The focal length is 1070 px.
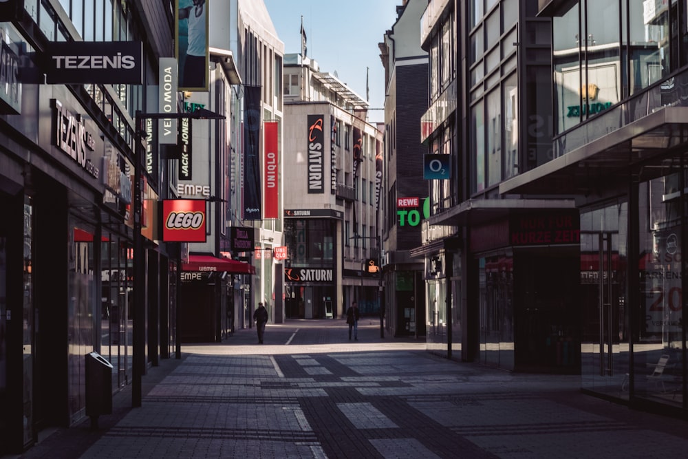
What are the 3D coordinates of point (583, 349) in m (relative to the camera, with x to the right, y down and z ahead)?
(4.37, 2.20, 19.64)

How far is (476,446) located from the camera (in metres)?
12.7

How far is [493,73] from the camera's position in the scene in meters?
27.1

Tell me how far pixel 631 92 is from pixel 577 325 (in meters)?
9.98

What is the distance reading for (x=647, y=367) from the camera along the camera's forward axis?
16219mm

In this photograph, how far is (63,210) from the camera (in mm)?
14477

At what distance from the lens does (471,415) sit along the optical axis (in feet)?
52.9

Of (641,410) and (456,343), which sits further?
(456,343)

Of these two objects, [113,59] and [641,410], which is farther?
[641,410]

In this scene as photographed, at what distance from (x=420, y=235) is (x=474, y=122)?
21.2 metres

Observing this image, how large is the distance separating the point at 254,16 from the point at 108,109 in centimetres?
5574

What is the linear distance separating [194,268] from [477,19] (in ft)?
56.8

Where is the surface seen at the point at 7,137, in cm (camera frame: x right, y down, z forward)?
(-325, -89, 1040)

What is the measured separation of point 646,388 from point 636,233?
2379 mm

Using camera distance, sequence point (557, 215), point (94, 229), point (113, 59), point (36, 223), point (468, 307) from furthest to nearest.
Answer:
point (468, 307), point (557, 215), point (94, 229), point (36, 223), point (113, 59)

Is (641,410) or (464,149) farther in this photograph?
(464,149)

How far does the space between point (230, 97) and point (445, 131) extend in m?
25.6

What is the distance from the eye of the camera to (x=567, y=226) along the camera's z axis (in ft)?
78.0

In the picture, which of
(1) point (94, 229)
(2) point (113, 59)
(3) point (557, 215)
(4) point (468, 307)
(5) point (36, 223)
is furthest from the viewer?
(4) point (468, 307)

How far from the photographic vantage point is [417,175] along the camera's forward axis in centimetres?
5088

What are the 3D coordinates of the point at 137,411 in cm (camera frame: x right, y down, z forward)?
(-323, 284, 1680)

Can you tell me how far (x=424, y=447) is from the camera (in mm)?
12617

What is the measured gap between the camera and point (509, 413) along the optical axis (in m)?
16.2
